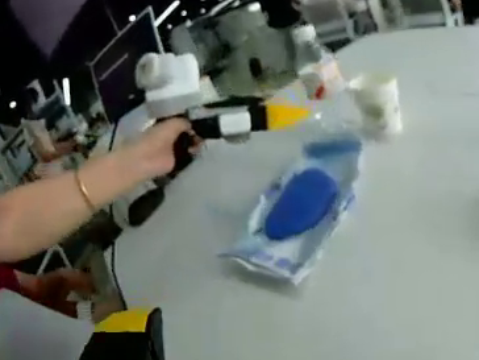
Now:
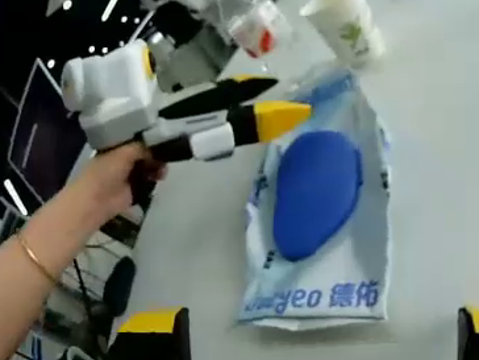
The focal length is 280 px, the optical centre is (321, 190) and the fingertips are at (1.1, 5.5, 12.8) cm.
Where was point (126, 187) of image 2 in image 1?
[171, 152]
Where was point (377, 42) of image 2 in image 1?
[396, 122]
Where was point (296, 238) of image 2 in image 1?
[276, 226]
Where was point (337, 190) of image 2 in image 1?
[310, 210]
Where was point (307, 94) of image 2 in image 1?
[326, 141]
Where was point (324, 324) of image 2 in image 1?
[266, 272]
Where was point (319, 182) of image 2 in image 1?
[303, 200]
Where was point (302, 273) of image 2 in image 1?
[269, 245]
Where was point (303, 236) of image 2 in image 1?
[280, 226]
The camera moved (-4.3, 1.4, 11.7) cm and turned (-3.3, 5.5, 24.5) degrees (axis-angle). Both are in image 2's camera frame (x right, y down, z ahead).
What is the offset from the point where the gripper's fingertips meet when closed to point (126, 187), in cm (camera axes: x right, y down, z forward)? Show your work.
Same point in image 1: (171, 152)
Lens distortion: too large to triangulate
Estimated depth ≈ 19.5 cm
Right of the camera ≈ -16.4 cm
Down from the camera ≈ -0.2 cm
Offset = (right, down, depth) - fingertips = (-16.4, -0.2, 19.5) - (1.1, 5.5, 12.8) = (-17.5, -5.7, 6.7) cm
Between the fingers? no
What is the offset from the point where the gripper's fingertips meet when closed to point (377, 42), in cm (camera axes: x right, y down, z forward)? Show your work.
Same point in image 1: (396, 122)
Lens distortion: too large to triangulate
Estimated depth ≈ 25.8 cm
Right of the camera ≈ 5.8 cm
Down from the camera ≈ -15.3 cm
Offset = (right, down, depth) - fingertips = (5.8, -15.3, 25.8) - (1.1, 5.5, 12.8) = (4.7, -20.8, 13.0) cm
Between the fingers? no
